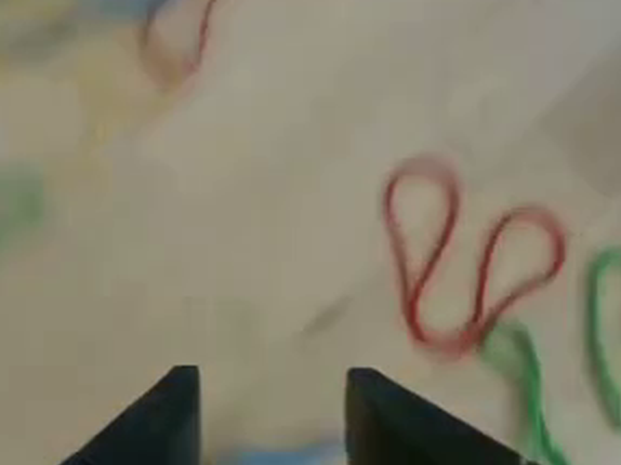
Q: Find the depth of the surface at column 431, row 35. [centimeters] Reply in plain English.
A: The estimated depth of the surface at column 431, row 35 from the camera is 29.5 cm.
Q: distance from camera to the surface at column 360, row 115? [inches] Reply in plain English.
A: In camera coordinates, the surface at column 360, row 115 has a depth of 11.1 in.
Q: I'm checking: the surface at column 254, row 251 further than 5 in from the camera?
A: Yes.
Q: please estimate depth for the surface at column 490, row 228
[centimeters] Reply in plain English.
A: The surface at column 490, row 228 lies at roughly 29.6 cm from the camera.
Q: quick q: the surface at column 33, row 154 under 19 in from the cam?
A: Yes.
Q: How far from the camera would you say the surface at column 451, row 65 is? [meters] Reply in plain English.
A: Along the camera's viewing axis, the surface at column 451, row 65 is 0.296 m out.
